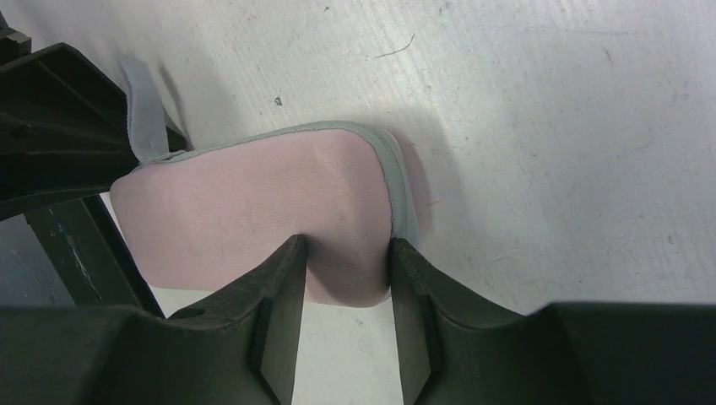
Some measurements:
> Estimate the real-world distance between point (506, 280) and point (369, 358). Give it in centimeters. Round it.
10 centimetres.
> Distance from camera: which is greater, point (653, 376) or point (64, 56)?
Point (64, 56).
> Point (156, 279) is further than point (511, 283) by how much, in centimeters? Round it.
4 centimetres.
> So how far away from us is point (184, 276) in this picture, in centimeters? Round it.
19 centimetres.
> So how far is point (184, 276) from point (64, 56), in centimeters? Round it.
14 centimetres.
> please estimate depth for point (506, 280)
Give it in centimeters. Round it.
16 centimetres.
